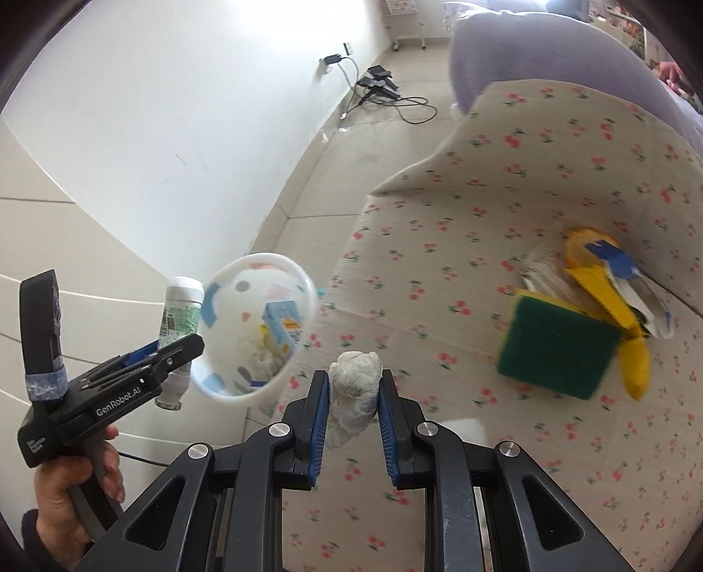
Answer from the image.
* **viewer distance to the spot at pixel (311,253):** 72.5 centimetres.
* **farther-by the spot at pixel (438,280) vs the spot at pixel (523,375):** 7.3 centimetres.
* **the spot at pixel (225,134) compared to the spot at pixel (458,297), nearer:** The spot at pixel (458,297).
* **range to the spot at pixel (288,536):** 16.7 centimetres.
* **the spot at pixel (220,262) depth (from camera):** 60.5 centimetres.
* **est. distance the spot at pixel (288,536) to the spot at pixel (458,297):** 25.5 centimetres.
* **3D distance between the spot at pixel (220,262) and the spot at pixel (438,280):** 56.0 centimetres.
